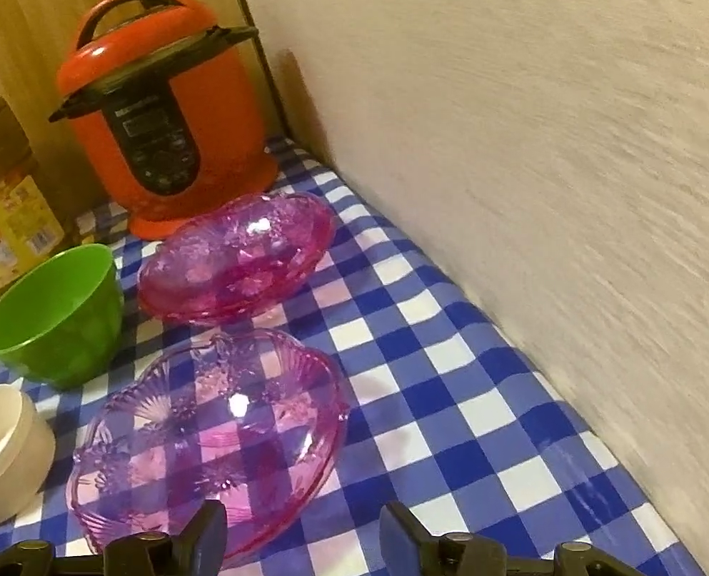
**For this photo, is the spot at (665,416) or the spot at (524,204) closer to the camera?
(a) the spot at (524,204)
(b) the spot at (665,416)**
(b) the spot at (665,416)

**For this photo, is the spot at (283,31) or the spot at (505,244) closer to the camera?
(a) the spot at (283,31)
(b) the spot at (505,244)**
(b) the spot at (505,244)

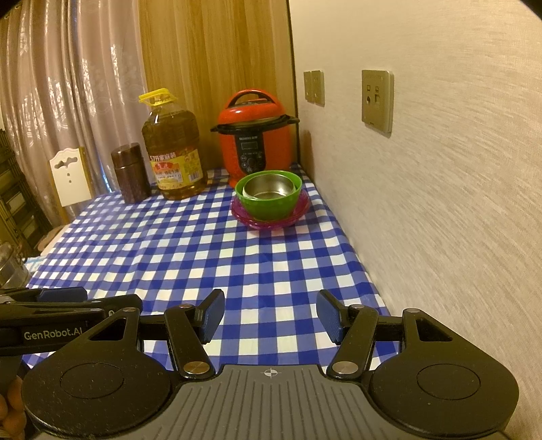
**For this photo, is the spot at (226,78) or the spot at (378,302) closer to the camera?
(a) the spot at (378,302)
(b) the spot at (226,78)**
(a) the spot at (378,302)

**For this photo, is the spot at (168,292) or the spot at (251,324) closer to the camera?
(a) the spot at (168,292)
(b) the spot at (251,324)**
(b) the spot at (251,324)

